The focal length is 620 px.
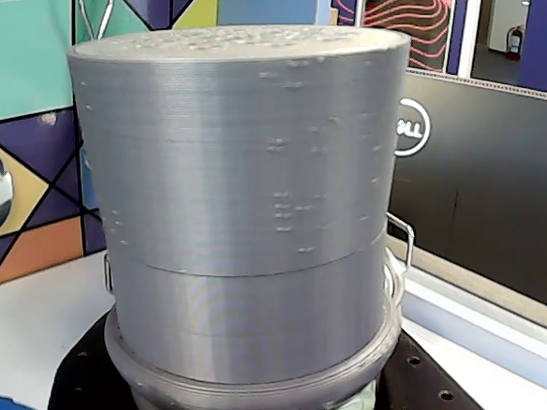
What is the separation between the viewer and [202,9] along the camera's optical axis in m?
0.288

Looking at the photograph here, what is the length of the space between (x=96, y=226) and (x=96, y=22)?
96 mm

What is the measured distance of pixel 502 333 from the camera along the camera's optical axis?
227 mm

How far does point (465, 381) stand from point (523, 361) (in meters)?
0.024

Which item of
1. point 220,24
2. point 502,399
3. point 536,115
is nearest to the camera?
point 502,399

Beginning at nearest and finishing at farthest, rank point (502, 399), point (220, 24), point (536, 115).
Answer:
point (502, 399) < point (220, 24) < point (536, 115)

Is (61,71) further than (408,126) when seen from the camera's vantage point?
No

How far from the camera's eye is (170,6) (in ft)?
0.912

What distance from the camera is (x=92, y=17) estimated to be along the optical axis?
256 mm

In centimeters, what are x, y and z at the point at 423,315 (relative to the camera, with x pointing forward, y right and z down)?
(25.0, 6.2, 4.6)

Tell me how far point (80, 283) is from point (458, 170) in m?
0.362

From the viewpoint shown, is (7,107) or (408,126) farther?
(408,126)

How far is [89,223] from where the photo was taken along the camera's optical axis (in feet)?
0.954

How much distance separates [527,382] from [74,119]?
0.216 meters

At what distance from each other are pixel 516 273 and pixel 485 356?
314 millimetres

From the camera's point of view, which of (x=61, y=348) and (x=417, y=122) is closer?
(x=61, y=348)

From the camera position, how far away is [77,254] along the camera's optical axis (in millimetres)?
293

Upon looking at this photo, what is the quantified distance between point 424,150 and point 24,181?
37.4 centimetres

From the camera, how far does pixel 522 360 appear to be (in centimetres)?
22.2

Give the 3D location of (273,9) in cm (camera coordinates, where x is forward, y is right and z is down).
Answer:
(26.6, 0.0, -8.6)

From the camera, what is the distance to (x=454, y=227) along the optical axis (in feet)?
1.803

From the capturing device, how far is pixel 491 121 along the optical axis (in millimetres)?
495

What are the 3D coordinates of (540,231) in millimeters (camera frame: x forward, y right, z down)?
(495, 222, 22)
